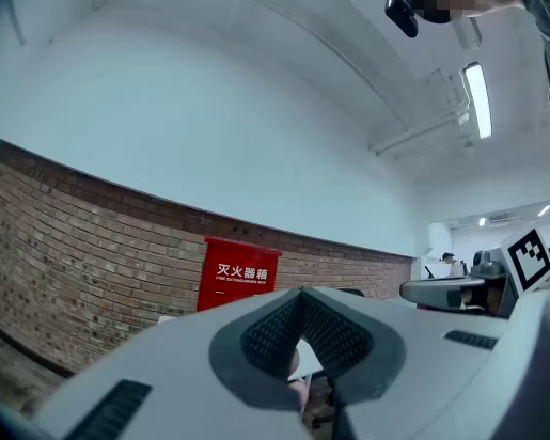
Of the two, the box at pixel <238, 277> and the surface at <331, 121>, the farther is the surface at <331, 121>.
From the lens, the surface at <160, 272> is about 0.894 metres away.
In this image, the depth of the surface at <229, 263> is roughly 0.687 metres.
